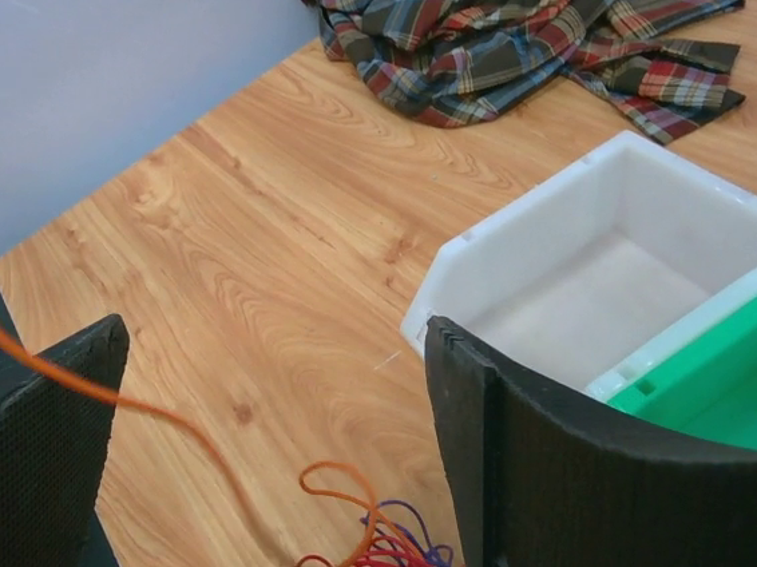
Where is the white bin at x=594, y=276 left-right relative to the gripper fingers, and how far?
Right: 20.2 cm.
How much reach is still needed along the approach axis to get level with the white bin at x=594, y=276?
15.5 cm.
